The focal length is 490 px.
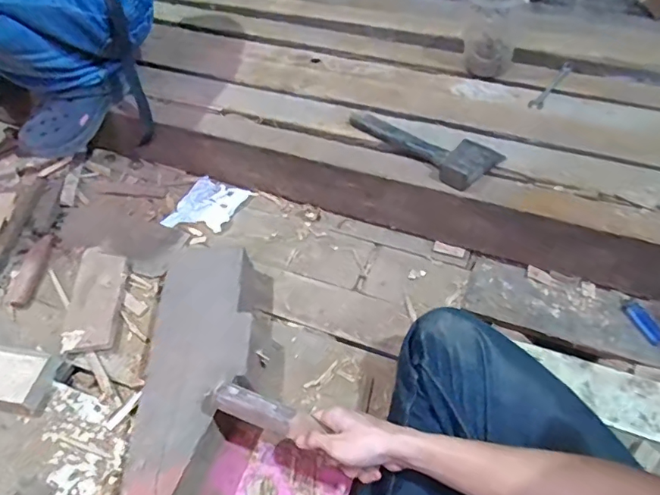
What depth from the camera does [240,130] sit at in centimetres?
93.8

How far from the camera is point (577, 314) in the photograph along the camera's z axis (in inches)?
30.66

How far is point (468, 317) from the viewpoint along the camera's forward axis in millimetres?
630

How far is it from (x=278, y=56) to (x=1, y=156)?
71.3 centimetres

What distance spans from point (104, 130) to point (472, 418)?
3.260 feet

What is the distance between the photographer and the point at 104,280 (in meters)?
0.89

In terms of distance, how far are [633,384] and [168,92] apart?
1.02 m

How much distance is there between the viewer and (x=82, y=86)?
38.11 inches

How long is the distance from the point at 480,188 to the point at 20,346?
0.81 metres

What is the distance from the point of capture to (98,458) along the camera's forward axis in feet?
2.41

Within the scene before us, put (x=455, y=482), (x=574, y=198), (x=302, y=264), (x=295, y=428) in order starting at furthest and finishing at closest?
1. (x=302, y=264)
2. (x=574, y=198)
3. (x=295, y=428)
4. (x=455, y=482)

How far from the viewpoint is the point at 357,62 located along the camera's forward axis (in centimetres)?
106.2

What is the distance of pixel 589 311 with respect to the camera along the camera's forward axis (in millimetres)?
778

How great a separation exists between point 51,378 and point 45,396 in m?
0.03

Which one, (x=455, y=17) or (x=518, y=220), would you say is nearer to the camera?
(x=518, y=220)

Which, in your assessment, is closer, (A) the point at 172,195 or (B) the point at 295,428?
(B) the point at 295,428

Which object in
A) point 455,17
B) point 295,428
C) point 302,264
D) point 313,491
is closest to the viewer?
point 295,428

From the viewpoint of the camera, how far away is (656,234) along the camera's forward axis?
2.283 feet

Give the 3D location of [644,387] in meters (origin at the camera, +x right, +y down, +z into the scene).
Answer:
(0.460, 0.204, 0.698)

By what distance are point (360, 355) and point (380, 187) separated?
290 mm

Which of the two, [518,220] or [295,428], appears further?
[518,220]

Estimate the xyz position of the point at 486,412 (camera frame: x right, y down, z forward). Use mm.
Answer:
(177, 186, 546)

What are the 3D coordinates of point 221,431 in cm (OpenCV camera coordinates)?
(-15.8, 26.9, 72.5)
